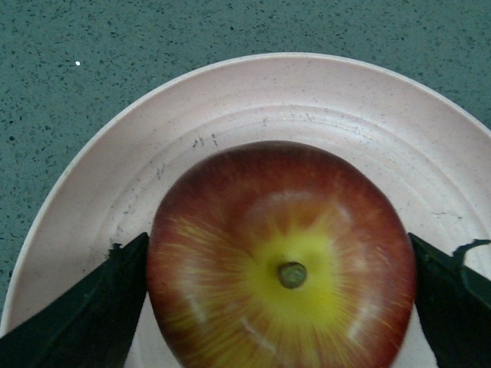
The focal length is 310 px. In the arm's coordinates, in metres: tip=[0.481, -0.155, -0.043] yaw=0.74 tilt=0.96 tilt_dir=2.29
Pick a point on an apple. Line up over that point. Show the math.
Apple: pixel (284, 261)
Where the gripper would land: (276, 244)
Gap right in the picture ≈ -0.002 m
Gap up in the picture ≈ -0.011 m
Picture right, in the arm's axes = (cos(yaw), sin(yaw)) = (cos(0.74), sin(0.74)) = (0.738, 0.674)
Picture up, in the arm's axes = (-sin(yaw), cos(yaw)) = (-0.674, 0.738)
Move = gap right · picture right + gap up · picture up = -0.002 · (0.738, 0.674) + (-0.011) · (-0.674, 0.738) = (0.006, -0.009) m
Goal = tip + move = (0.481, -0.155) + (0.006, -0.009) = (0.487, -0.164) m
Distance to move = √(0.006² + (-0.009)²) = 0.011 m
Lined up already (within 0.02 m)? 0.011 < 0.02, so yes
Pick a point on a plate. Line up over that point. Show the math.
Plate: pixel (307, 92)
Where the gripper would land: (276, 244)
Gap right in the picture ≈ 0.020 m
Gap up in the picture ≈ 0.082 m
Picture right, in the arm's axes = (cos(yaw), sin(yaw)) = (cos(0.74), sin(0.74)) = (0.738, 0.674)
Picture up, in the arm's axes = (-sin(yaw), cos(yaw)) = (-0.674, 0.738)
Move = gap right · picture right + gap up · picture up = 0.020 · (0.738, 0.674) + 0.082 · (-0.674, 0.738) = (-0.041, 0.074) m
Goal = tip + move = (0.481, -0.155) + (-0.041, 0.074) = (0.440, -0.081) m
Distance to move = √((-0.041)² + 0.074²) = 0.085 m
Lined up already (within 0.02 m)? 0.085 ≥ 0.02, so no
